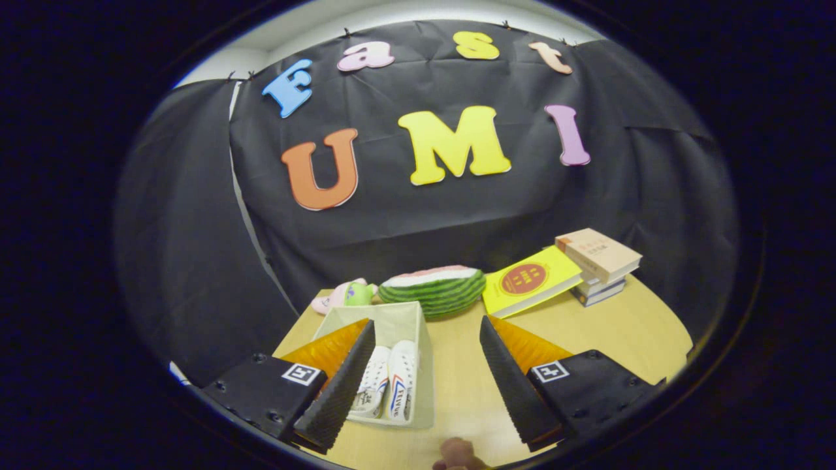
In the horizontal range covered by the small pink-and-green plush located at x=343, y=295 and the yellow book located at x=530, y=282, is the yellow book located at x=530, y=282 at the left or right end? right
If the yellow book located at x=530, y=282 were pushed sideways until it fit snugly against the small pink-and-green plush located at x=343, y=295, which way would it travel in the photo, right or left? left
